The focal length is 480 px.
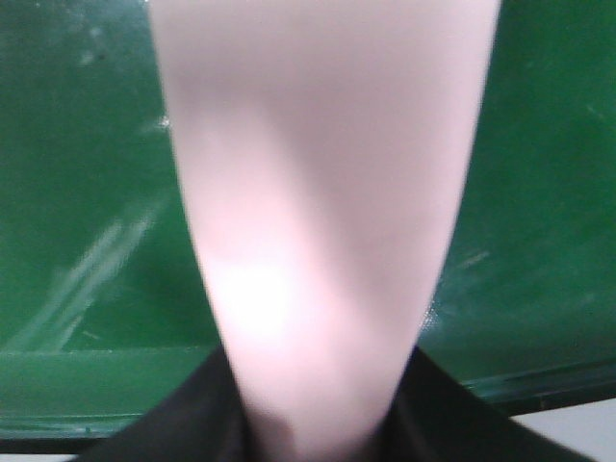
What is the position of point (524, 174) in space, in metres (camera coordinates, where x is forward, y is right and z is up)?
(0.143, 0.064, 0.012)

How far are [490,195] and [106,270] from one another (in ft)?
0.404

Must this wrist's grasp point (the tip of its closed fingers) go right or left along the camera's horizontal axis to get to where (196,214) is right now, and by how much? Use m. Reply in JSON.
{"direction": "left", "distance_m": 0.023}

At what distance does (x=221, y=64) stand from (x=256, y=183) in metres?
0.020

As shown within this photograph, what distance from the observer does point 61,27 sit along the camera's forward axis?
121 millimetres

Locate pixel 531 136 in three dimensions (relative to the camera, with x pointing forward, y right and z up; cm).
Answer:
(13.8, 6.4, 2.3)

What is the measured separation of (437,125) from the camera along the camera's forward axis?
8.0 cm

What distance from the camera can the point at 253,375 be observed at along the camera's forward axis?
8.6 cm

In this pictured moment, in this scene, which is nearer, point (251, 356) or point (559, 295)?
point (251, 356)

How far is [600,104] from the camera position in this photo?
135mm

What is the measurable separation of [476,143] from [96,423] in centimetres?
16.8

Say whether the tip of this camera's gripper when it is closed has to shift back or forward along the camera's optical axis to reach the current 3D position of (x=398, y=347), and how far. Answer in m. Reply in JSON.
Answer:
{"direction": "back", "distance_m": 0.027}

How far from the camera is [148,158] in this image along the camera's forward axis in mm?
137

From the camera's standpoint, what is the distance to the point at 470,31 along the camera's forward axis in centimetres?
10.0

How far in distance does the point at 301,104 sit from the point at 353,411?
5.3 centimetres

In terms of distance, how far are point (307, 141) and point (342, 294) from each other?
0.079ft

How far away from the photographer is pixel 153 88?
0.128 m

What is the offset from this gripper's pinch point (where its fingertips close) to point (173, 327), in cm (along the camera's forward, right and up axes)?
(4.4, -4.7, -0.9)

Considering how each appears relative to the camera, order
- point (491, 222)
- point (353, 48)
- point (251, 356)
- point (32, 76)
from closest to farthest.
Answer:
point (353, 48)
point (251, 356)
point (32, 76)
point (491, 222)

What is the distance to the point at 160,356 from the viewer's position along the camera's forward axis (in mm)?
170

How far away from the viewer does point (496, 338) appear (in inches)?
6.75

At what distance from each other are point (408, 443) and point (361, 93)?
0.047m

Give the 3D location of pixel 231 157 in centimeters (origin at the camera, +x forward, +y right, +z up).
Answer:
(7.8, -1.3, 0.9)

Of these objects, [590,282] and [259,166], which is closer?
[259,166]

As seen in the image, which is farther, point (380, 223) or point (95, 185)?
point (95, 185)

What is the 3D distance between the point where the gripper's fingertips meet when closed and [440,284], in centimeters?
5.9

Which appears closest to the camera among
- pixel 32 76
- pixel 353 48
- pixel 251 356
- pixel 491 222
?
pixel 353 48
